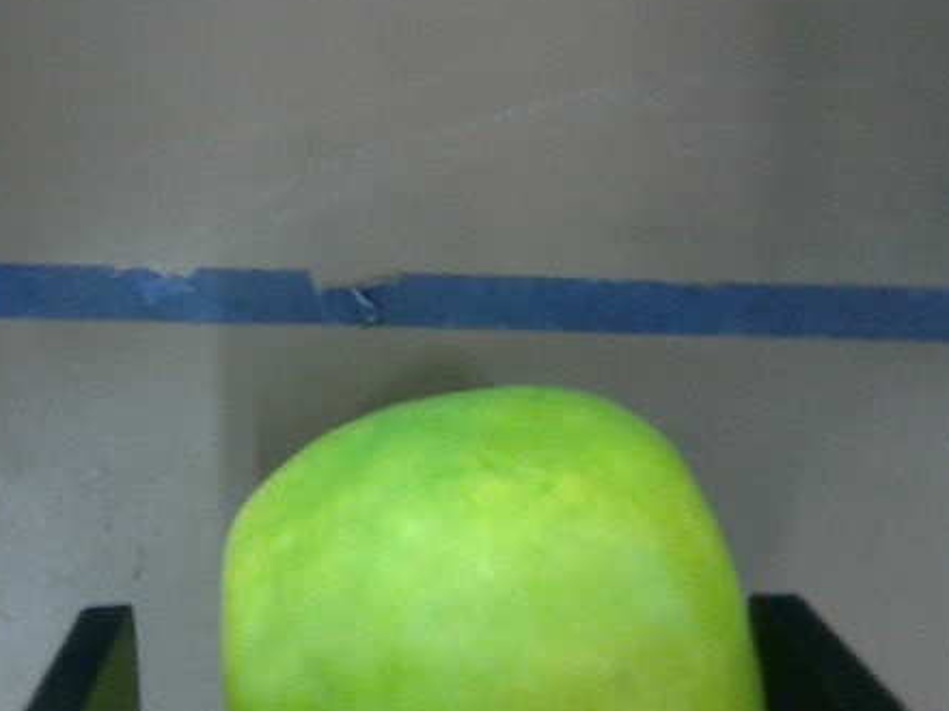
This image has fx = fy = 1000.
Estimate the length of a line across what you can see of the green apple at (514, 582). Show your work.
Actual size: about 7.9 cm
Endpoints: (223, 582), (738, 582)
Size in pixels = 738 - 223 = 515 px
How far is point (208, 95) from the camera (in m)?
0.180
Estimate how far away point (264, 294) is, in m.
0.183
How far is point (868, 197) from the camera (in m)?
0.184
